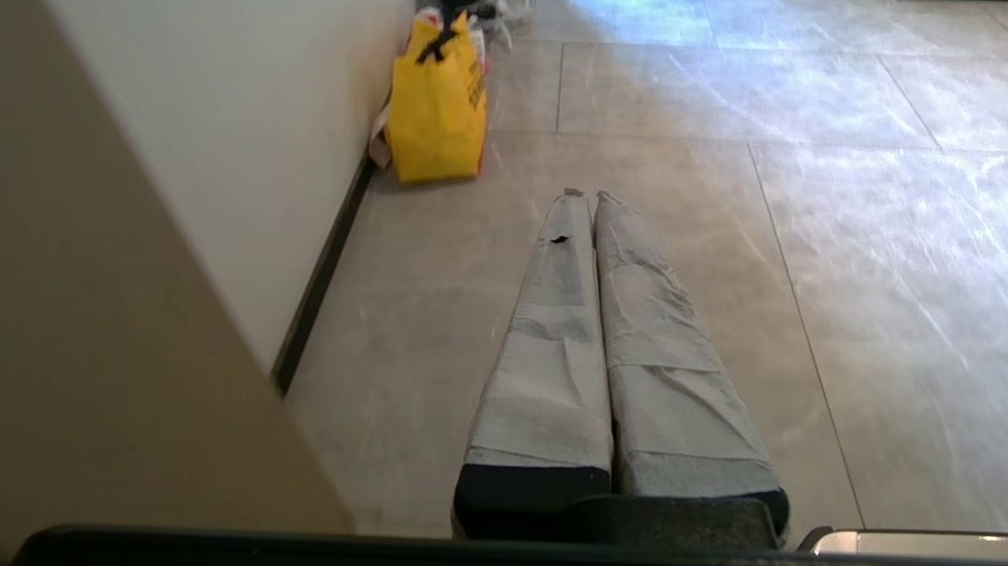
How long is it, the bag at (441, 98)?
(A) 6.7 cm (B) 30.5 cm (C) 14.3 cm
B
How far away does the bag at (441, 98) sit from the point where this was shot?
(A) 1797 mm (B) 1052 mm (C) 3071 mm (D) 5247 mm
B
